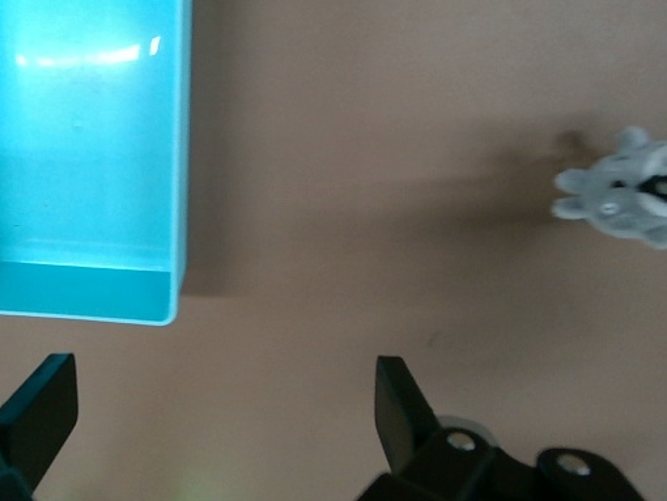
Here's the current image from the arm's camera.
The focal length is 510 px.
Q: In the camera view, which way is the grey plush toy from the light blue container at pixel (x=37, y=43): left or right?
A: right
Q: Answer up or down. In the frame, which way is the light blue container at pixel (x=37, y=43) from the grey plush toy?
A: up
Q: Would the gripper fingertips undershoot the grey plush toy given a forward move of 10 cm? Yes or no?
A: yes
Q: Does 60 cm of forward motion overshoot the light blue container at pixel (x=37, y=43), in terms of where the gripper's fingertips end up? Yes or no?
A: yes
